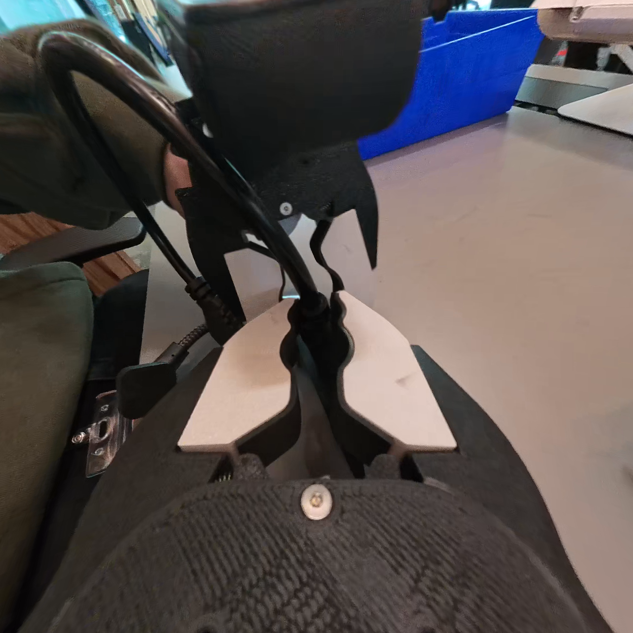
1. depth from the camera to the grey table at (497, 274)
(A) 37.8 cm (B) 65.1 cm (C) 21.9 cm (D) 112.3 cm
C
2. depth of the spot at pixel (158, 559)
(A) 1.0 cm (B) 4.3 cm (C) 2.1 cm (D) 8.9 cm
B
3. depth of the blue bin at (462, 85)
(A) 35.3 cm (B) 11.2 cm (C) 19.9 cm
A
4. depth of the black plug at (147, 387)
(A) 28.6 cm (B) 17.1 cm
B
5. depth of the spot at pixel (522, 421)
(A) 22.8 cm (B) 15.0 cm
B
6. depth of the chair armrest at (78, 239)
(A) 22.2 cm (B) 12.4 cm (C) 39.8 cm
C
